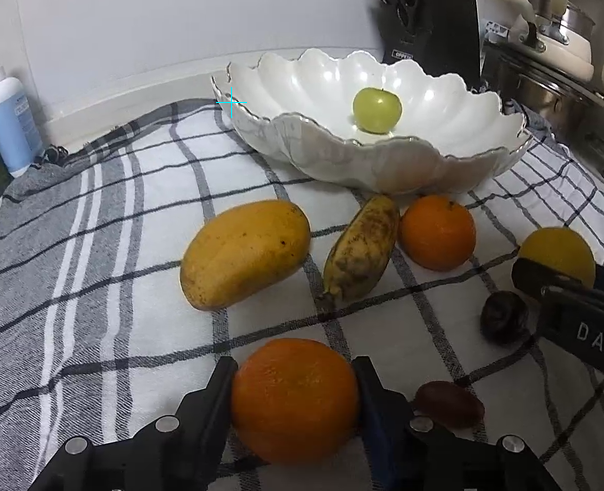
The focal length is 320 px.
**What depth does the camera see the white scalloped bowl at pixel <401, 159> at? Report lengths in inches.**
Maybe 6.5 inches.

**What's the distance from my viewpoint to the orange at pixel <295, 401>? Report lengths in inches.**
I'd estimate 3.4 inches.

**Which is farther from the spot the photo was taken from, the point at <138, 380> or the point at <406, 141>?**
The point at <406, 141>, by depth.

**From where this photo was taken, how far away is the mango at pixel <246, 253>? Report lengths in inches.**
Looks like 5.9 inches.

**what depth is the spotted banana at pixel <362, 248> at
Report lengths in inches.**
It's roughly 6.3 inches from the lens.

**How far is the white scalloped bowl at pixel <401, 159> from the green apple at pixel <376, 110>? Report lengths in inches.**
About 5.6 inches, straight-line.

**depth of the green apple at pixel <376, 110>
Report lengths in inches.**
It's about 11.1 inches away.

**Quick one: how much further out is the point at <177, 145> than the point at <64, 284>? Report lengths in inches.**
About 5.2 inches.

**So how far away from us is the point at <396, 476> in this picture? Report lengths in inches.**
Depth: 2.2 inches.

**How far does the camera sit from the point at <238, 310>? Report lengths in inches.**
Approximately 6.3 inches.

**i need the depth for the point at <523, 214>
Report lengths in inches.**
About 9.3 inches from the camera.

